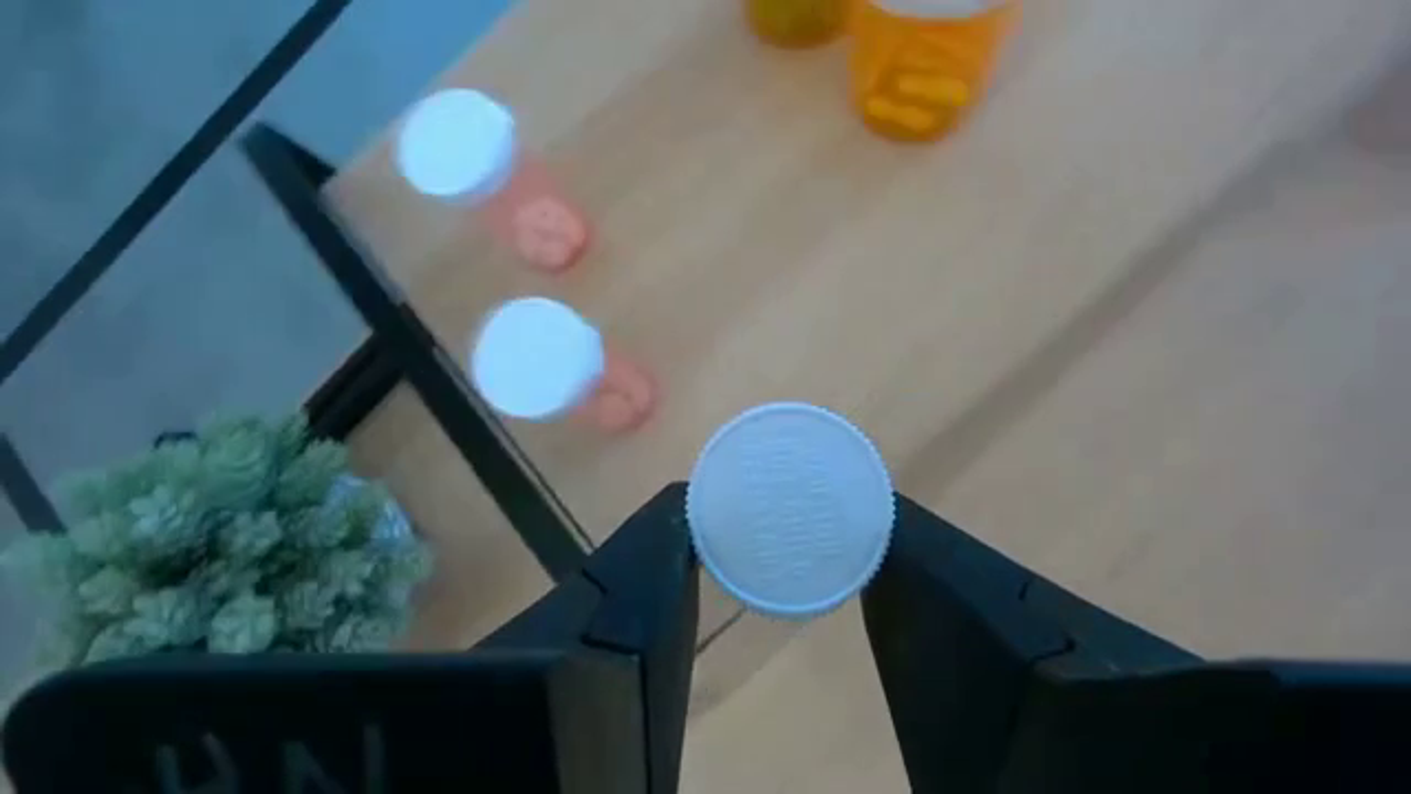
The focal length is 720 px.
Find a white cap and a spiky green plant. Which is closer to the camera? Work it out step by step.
White cap: at (788, 508), depth ≈ 8.9 cm
Spiky green plant: at (221, 541), depth ≈ 26.4 cm
Depths: 8.9 < 26.4
Closer: white cap
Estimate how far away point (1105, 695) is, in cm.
4.9
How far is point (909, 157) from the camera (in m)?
0.208
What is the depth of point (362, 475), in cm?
38.7
